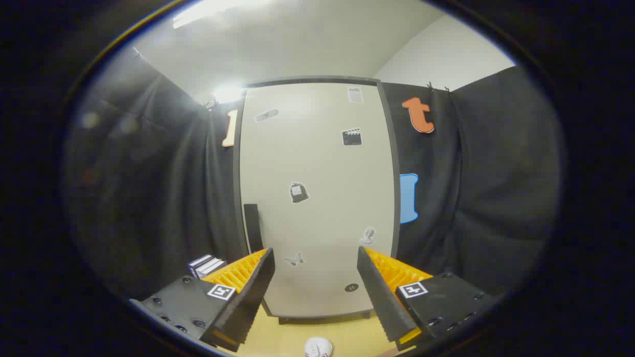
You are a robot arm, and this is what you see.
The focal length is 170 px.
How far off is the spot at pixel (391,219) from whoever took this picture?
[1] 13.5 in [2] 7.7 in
1
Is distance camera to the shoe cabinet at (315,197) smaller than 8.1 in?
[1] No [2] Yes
1
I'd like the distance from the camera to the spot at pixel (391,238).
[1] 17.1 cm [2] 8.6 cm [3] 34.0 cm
3
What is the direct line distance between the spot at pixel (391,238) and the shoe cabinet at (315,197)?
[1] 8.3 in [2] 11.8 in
1
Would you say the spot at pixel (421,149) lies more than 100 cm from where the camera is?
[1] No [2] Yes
1
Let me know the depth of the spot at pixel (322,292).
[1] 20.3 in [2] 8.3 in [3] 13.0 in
3
